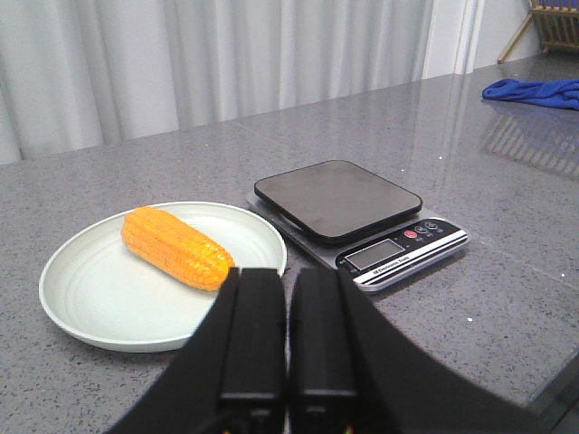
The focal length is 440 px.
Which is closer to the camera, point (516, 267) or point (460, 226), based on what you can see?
point (516, 267)

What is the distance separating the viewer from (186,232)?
38.3 centimetres

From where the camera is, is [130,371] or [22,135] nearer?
[130,371]

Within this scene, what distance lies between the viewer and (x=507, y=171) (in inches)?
23.18

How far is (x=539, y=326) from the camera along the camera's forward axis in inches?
13.28

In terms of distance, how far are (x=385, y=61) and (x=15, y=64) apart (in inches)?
28.93

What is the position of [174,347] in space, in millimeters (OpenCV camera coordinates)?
(-79, 102, 303)

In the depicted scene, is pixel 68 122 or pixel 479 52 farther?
pixel 479 52

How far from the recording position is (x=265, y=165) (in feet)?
2.062

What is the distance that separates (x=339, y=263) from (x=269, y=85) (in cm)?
50.5

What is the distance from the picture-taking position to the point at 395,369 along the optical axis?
0.072 m

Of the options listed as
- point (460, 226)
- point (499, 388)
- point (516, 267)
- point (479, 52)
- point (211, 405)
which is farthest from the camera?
point (479, 52)

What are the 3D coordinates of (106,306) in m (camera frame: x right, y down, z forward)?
(-0.147, 0.088, 0.357)

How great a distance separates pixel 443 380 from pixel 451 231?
385 millimetres

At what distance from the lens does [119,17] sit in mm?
639

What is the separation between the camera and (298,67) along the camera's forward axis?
2.807 ft

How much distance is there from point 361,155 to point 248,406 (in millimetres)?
600

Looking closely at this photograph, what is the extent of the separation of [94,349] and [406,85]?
90.5 cm

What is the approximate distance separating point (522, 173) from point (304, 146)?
0.305 meters

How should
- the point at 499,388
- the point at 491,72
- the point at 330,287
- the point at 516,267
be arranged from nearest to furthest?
the point at 330,287 < the point at 499,388 < the point at 516,267 < the point at 491,72

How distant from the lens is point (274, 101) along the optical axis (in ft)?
2.764

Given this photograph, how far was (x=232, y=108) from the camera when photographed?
80.9 centimetres

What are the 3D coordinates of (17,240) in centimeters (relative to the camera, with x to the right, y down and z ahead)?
(-27.7, 4.5, 45.4)
